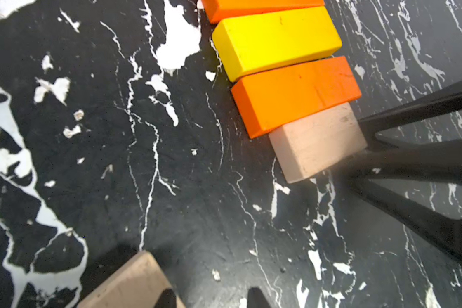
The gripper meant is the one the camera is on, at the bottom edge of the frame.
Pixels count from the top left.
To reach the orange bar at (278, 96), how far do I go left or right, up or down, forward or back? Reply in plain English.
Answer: 35 millimetres to the right, 42 millimetres up and 84 millimetres forward from the fingertips.
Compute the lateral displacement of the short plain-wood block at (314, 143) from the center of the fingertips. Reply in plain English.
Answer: 56 millimetres to the right, roughly.
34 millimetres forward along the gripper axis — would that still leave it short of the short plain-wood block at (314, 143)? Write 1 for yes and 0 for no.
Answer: 1
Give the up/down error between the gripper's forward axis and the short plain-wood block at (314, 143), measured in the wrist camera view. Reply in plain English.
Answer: Shift 20 millimetres up to line up.
